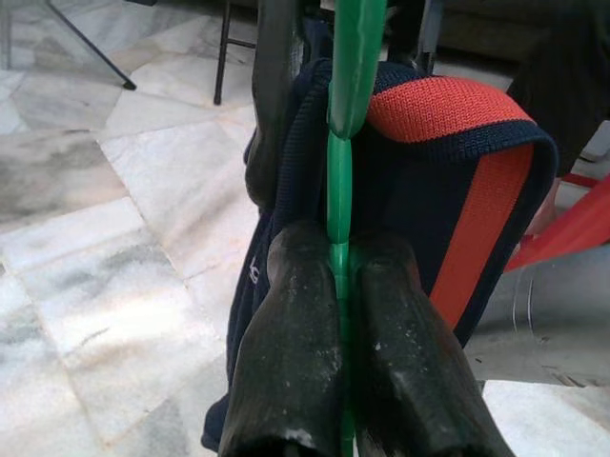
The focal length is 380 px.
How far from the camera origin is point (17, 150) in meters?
0.991

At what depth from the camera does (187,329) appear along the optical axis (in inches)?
31.07

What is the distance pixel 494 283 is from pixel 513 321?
205 mm

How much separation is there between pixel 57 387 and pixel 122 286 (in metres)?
0.217

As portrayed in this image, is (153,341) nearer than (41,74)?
Yes

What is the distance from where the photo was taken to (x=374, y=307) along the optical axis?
6.4cm

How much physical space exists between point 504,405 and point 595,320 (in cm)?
62.2

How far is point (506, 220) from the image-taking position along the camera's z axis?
0.346ft

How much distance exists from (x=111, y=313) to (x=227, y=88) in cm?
76.6

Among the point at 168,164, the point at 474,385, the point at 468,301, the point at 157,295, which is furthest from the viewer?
the point at 168,164

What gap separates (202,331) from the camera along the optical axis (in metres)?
0.794

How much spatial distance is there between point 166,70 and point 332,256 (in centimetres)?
132.6

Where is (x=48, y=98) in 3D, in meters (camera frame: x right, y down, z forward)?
(-0.749, -0.388, 1.105)

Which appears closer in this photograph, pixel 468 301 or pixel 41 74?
pixel 468 301

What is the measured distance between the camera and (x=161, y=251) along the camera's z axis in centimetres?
87.7

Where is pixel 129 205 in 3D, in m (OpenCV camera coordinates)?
(-0.431, -0.064, 0.934)

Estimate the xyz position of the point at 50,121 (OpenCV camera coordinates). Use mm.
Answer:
(-711, -307, 1056)

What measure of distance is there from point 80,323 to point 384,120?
0.858 meters

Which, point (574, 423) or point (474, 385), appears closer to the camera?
point (474, 385)

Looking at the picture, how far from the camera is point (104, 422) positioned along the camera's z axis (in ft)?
2.229

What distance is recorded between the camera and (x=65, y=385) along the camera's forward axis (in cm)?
70.5

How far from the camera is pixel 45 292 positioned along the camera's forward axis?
31.35 inches

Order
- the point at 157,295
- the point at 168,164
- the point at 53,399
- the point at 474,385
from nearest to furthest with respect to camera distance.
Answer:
1. the point at 474,385
2. the point at 53,399
3. the point at 157,295
4. the point at 168,164
